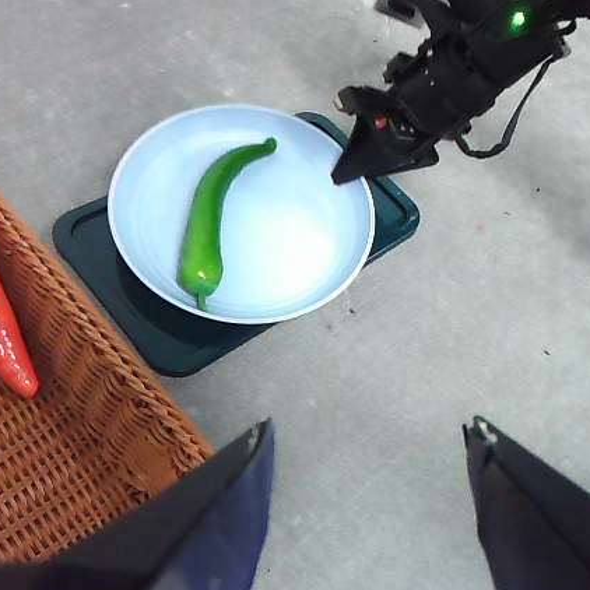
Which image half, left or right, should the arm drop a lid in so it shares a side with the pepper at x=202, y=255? Left
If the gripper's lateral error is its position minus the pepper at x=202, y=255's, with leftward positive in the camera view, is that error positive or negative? Negative
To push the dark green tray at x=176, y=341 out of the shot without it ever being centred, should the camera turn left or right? Right
